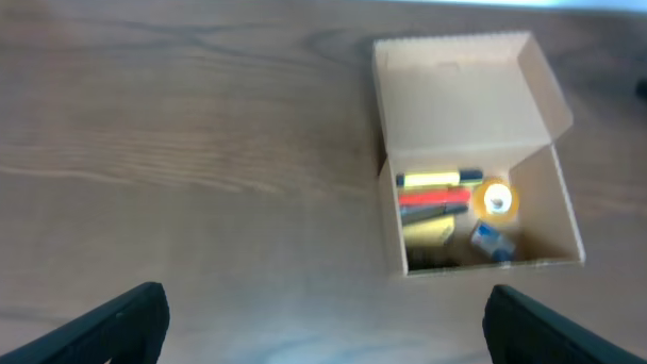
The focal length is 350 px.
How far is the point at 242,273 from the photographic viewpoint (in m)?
0.46

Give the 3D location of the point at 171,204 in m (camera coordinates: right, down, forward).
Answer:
(-0.212, 0.032, 0.483)

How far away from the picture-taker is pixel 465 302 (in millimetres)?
442

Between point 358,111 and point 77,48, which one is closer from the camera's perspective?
point 358,111

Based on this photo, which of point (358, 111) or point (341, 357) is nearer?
point (341, 357)

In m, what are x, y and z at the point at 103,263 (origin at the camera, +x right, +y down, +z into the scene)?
(-0.296, 0.109, 0.461)

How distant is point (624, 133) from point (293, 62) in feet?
1.67

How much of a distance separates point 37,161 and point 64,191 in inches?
2.67

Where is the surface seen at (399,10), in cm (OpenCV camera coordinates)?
(12.7, -28.7, 57.2)

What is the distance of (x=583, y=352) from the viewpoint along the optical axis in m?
0.06

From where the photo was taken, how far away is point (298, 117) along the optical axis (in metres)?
0.52

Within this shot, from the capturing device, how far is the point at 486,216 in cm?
46.1

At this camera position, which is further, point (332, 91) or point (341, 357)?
point (332, 91)

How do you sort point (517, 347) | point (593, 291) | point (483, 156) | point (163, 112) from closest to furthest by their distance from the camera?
1. point (517, 347)
2. point (483, 156)
3. point (593, 291)
4. point (163, 112)

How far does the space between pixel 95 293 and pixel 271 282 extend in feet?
0.77

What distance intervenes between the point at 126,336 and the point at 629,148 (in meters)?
0.65

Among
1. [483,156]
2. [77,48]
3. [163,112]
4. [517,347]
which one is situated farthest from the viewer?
[77,48]

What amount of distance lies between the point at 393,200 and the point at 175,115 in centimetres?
35.1

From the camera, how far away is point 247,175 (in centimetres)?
49.4

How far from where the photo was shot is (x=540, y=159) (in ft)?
1.35

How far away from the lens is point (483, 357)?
424 millimetres

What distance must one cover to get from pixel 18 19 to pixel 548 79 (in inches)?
32.06

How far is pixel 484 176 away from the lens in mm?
475
